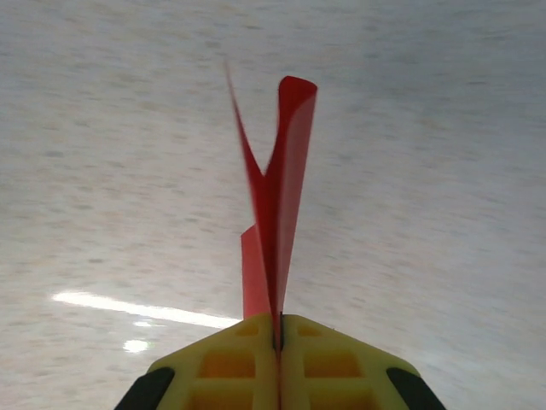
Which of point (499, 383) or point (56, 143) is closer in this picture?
point (56, 143)

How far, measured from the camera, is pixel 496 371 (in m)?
0.25

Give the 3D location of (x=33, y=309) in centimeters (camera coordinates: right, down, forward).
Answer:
(-16.4, 6.9, 22.6)

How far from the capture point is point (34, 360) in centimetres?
23.0

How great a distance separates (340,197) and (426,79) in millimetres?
97

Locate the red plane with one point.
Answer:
[278,196]

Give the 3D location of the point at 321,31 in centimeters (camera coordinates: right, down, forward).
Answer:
(3.0, -11.4, 21.4)

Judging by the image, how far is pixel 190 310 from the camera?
23.2 centimetres

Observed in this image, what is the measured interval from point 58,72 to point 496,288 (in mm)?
334

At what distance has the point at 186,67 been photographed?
0.697 feet

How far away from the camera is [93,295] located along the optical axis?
0.23 meters

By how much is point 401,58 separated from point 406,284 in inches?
6.09

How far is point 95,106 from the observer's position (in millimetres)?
212

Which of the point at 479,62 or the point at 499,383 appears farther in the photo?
the point at 499,383

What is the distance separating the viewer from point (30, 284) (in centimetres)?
22.4

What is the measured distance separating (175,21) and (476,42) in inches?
7.79

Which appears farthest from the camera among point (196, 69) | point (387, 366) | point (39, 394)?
point (39, 394)

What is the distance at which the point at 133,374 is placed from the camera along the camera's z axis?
0.23 m
